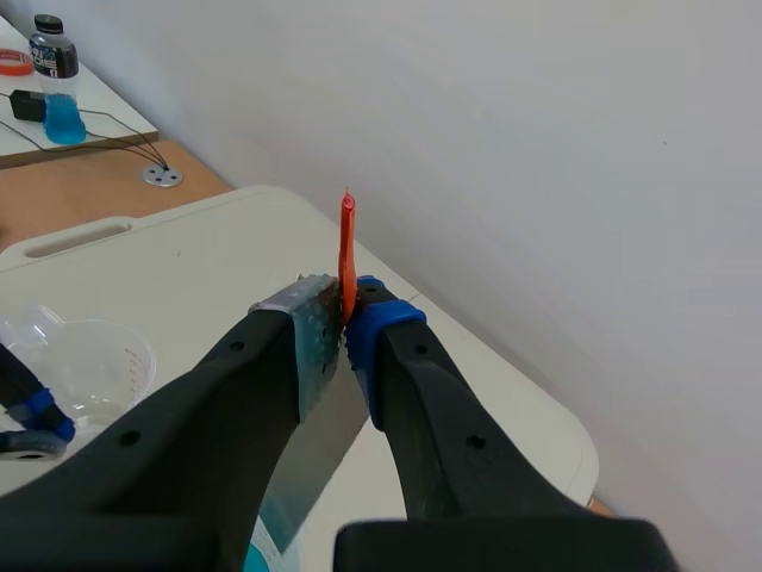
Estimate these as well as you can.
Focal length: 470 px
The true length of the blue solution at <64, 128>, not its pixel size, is 9.3 cm.
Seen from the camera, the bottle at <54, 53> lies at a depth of 79.2 cm.
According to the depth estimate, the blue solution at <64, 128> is 90.0 cm from the camera.
